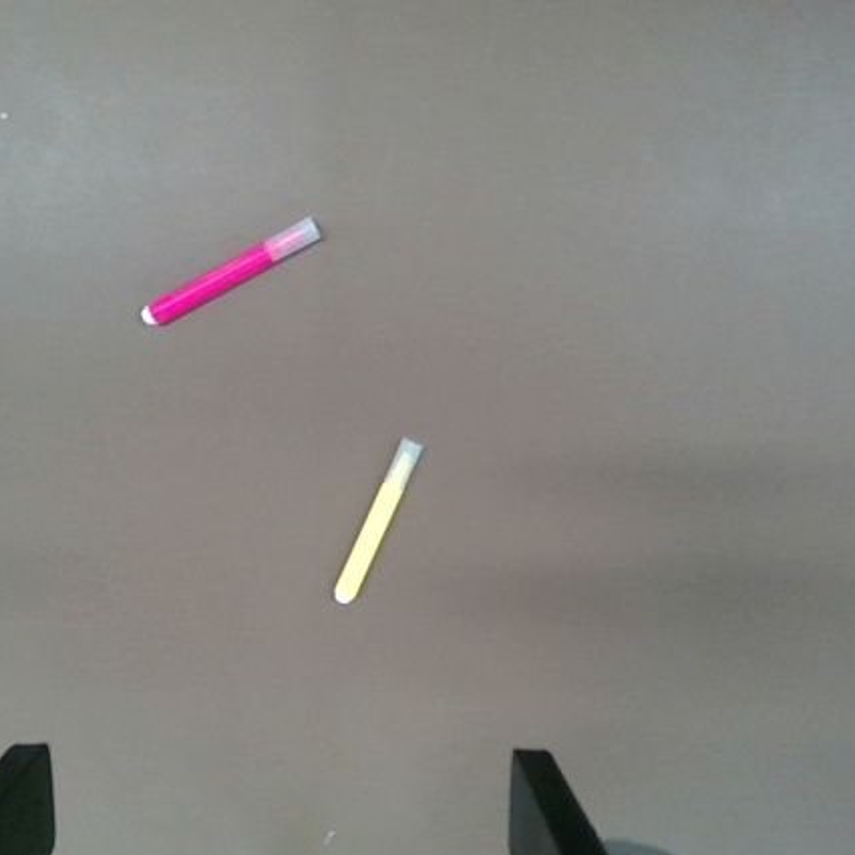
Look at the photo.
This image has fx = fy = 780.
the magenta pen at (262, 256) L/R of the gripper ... Left.
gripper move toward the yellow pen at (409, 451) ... Right 2.5 inches / up 1.5 inches / forward 15.8 inches.
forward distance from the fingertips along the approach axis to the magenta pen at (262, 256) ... 15.1 inches.
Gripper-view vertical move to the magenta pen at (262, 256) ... Up.
